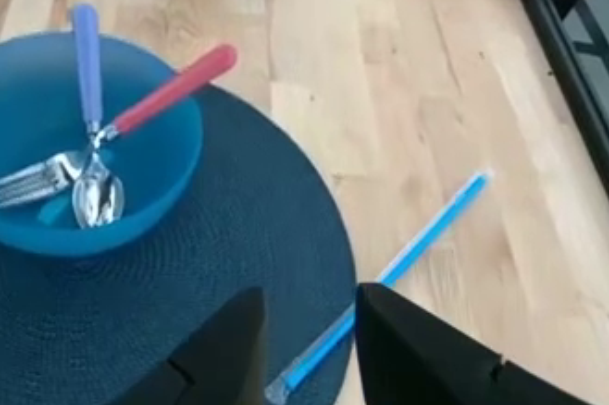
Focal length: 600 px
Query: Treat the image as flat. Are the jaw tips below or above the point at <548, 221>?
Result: below
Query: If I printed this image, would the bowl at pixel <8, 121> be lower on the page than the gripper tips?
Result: no
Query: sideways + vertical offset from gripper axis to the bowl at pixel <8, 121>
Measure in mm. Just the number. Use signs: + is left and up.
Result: [182, -37]
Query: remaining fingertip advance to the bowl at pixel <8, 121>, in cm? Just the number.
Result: 32.0
